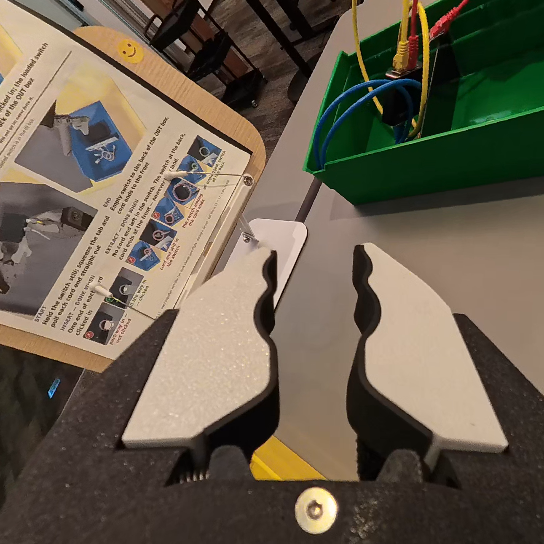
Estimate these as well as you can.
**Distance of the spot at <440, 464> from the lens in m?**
0.058 metres.

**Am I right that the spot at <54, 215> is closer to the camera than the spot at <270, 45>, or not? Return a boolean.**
True

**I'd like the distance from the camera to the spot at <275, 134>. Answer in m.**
2.224 metres.

